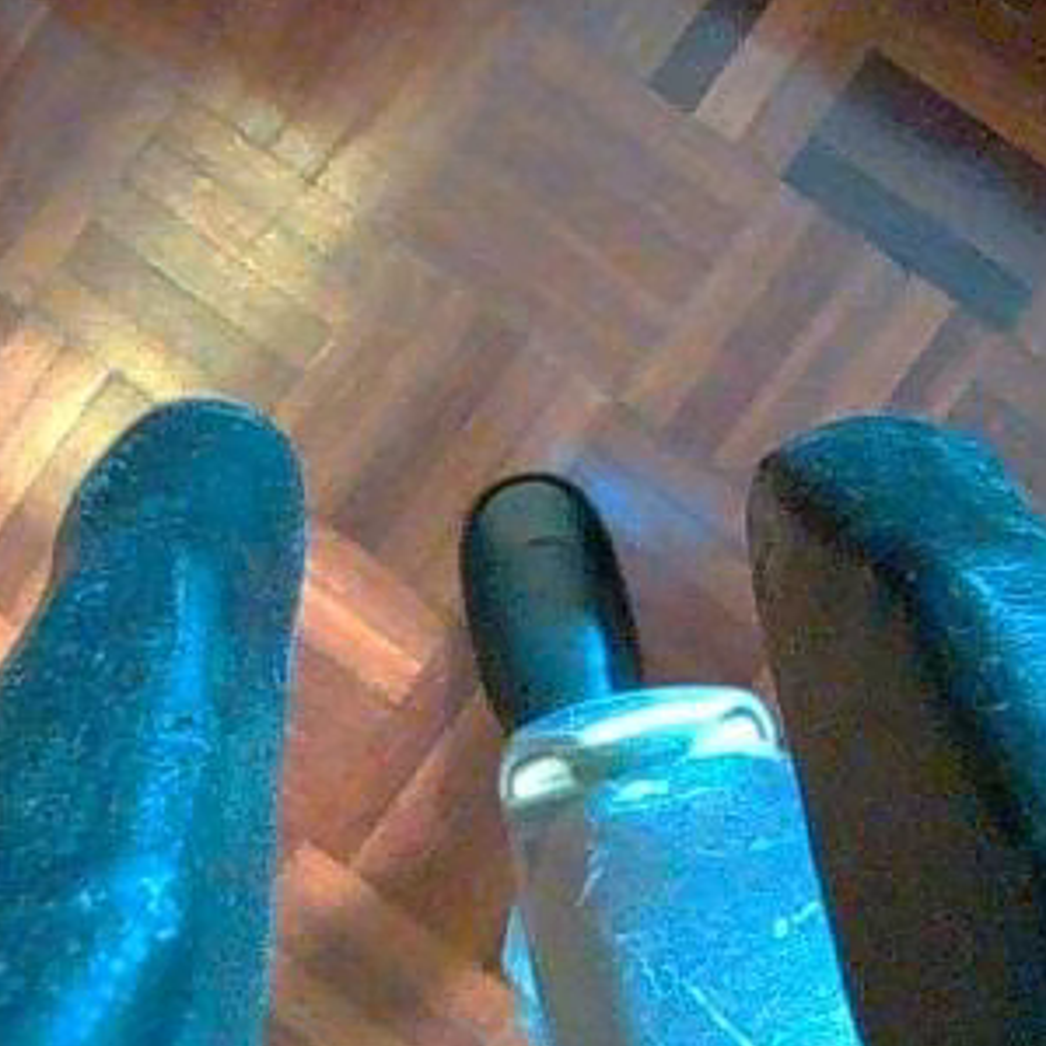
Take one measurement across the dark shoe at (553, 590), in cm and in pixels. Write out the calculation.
True size ≈ 7.2 cm
Endpoints: (465, 617), (616, 572)
Size in pixels = √((616 − 465)² + (617 − 572)²) = 158 px
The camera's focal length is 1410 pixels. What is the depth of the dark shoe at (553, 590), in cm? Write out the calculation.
Depth = focal length × true size / size in pixels = 1410 × 7.2 / 158 = 64.3 cm
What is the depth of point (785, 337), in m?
0.656
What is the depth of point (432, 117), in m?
0.665
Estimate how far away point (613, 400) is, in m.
0.660
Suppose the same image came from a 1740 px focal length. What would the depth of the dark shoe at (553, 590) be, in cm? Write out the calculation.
Depth = focal length × true size / size in pixels = 1740 × 7.2 / 158 = 79.3 cm
